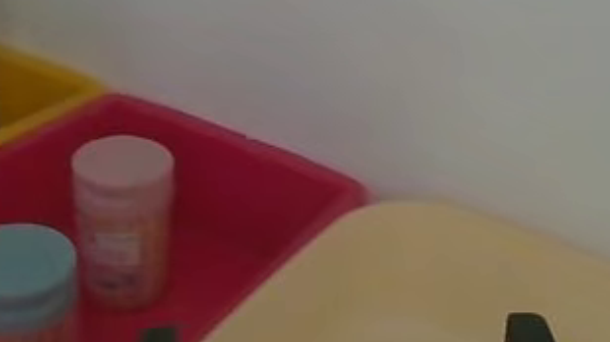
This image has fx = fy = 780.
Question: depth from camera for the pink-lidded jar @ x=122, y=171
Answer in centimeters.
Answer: 37.4 cm

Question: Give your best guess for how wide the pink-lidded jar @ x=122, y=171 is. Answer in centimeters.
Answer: 4.4 cm

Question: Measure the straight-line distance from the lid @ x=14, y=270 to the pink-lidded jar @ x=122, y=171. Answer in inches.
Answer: 3.4 in

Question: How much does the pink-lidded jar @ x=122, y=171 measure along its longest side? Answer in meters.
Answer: 0.089 m

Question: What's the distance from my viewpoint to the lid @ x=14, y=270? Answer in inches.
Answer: 11.9 in

